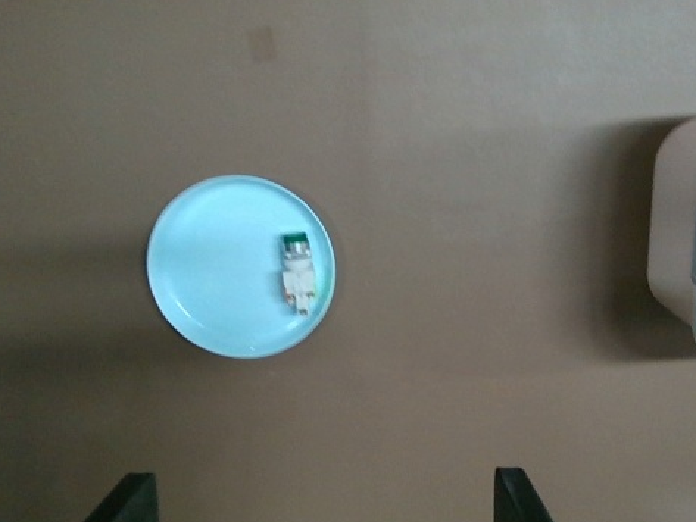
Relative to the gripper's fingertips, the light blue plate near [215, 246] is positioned 14 cm to the left, 5 cm up and 41 cm forward.
